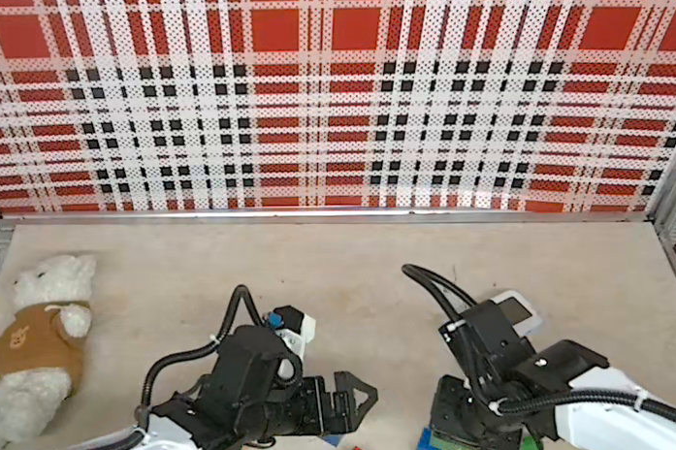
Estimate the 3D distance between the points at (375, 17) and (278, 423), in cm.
59.0
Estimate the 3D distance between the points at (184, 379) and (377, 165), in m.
0.646
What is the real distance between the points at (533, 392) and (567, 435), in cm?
4.4
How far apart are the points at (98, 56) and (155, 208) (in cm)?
31.5
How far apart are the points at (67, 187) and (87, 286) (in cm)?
27.4
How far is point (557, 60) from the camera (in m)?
1.056
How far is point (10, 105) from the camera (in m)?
1.098
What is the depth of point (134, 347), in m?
1.083
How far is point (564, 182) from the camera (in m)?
1.249
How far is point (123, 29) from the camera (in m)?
1.007
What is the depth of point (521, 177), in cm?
123.7
